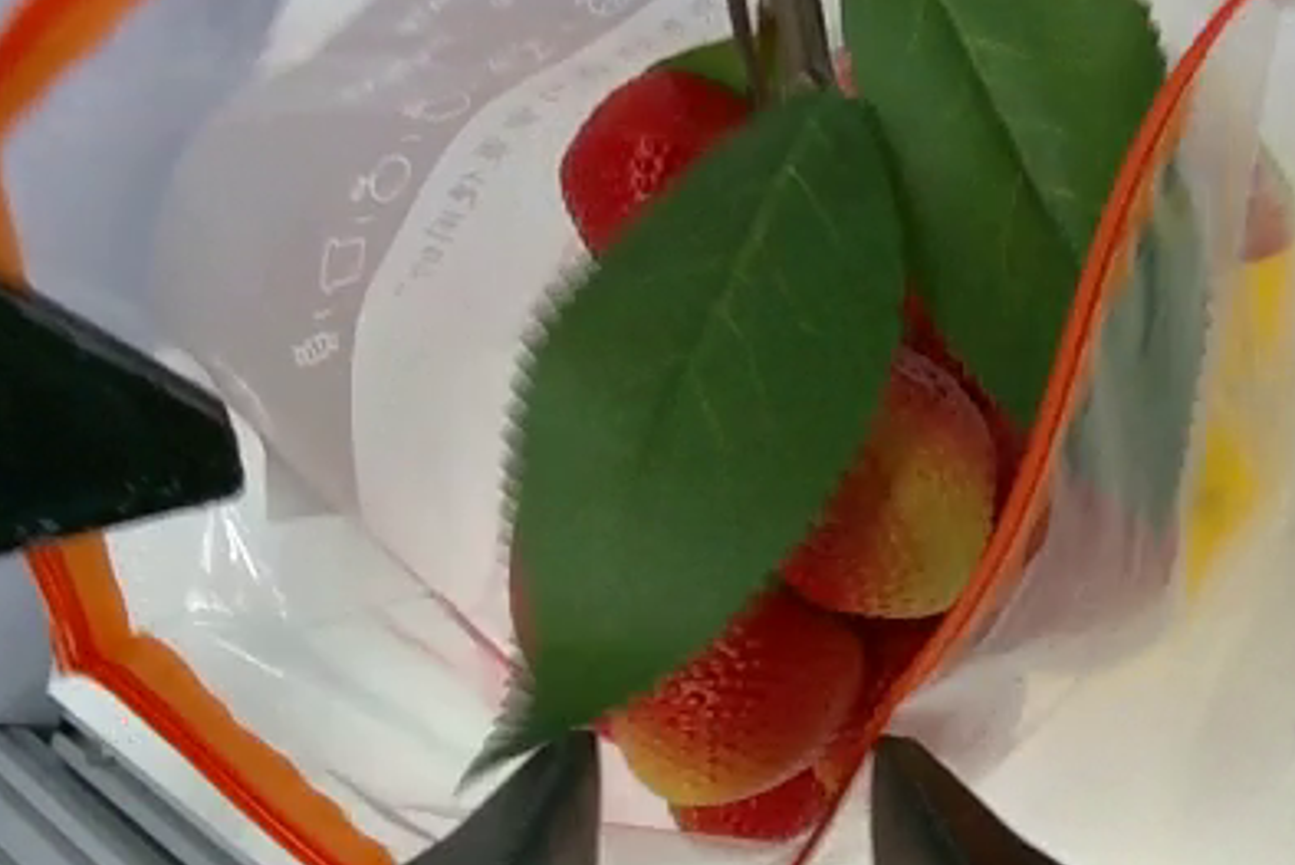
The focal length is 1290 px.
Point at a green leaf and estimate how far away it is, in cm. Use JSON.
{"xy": [708, 373], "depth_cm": 16.5}
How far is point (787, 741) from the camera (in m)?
0.202
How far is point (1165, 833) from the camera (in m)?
0.347
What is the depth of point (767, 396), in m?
0.167
